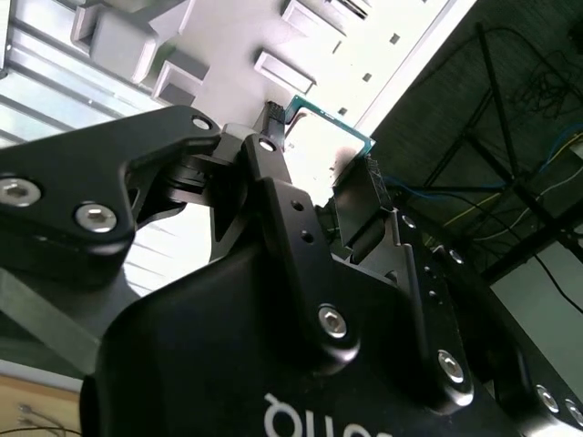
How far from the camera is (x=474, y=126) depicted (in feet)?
4.07

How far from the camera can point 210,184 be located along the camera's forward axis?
111mm

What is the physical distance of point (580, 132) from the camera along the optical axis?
1.28m

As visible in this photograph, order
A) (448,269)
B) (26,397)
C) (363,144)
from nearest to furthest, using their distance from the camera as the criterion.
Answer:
1. (448,269)
2. (363,144)
3. (26,397)

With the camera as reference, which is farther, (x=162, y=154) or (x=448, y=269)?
(x=448, y=269)

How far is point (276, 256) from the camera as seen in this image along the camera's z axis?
0.08 m

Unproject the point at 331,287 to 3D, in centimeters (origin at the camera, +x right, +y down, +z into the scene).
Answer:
(0.9, 1.5, 7.5)

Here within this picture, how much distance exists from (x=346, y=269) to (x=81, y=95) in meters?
0.36

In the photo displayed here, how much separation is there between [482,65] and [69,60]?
3.914ft

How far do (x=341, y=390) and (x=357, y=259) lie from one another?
0.07 metres

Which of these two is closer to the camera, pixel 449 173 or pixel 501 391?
pixel 501 391

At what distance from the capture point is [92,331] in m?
0.06

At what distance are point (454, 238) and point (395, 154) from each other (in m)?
0.52

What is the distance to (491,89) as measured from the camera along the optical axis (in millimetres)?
1160

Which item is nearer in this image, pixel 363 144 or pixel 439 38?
pixel 363 144

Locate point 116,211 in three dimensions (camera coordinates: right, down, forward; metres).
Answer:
(-0.033, -0.001, 0.068)

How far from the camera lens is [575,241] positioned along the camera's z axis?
0.93 meters

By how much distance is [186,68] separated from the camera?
0.30 meters

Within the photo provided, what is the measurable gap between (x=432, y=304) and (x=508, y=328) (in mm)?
34

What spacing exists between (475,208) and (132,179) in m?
1.60

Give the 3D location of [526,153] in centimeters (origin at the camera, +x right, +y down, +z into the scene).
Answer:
(88.2, -23.8, 133.3)

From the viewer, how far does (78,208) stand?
65mm

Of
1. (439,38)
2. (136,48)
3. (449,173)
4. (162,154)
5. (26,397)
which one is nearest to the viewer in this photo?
(162,154)
